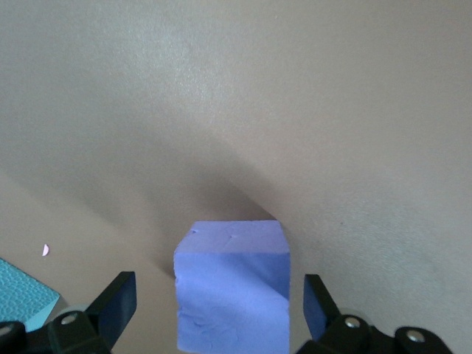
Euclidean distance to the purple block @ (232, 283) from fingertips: 2.2 cm.
